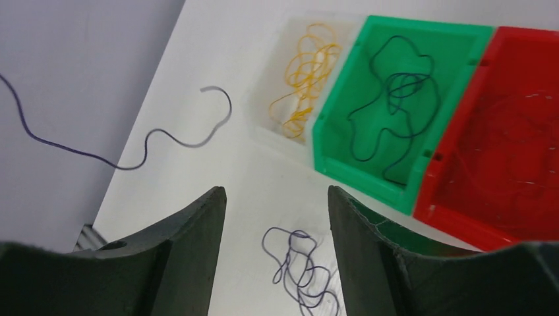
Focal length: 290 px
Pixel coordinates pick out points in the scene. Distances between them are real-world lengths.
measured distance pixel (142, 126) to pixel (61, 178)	20 cm.
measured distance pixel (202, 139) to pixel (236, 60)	16 cm.
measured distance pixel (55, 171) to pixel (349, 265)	71 cm.
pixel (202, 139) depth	52 cm.
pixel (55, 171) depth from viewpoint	60 cm.
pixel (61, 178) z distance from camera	62 cm.
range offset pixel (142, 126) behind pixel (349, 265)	53 cm.
